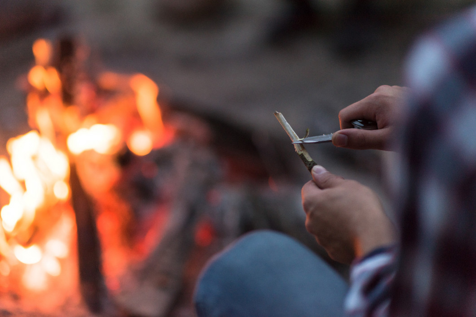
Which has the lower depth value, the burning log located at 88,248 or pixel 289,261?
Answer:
Pixel 289,261
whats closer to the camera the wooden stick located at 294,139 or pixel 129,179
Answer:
The wooden stick located at 294,139
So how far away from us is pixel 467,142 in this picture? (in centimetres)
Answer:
About 32.4cm
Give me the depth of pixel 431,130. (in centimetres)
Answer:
About 33.4cm
